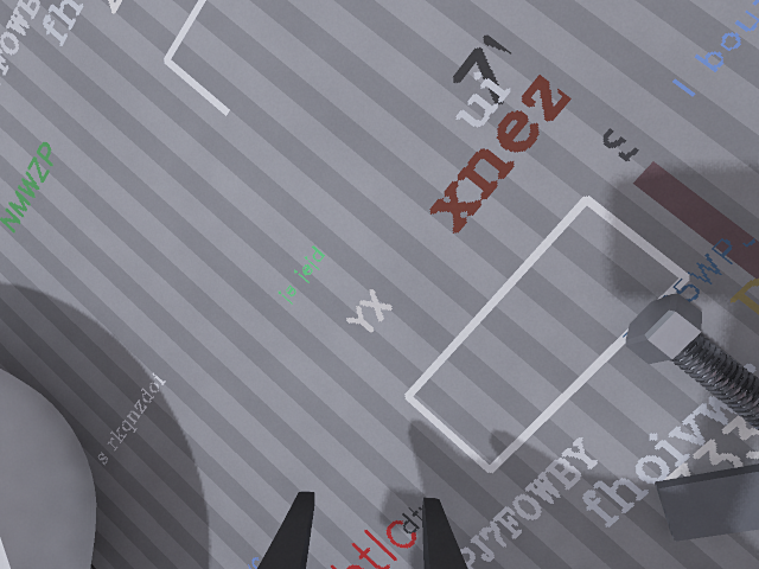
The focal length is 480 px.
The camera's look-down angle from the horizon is 75 deg.
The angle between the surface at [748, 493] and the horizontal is 0 deg.
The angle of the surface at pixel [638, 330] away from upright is 1 deg.
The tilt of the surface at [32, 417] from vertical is 35 deg.
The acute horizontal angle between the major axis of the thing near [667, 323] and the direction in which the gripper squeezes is 36 deg.
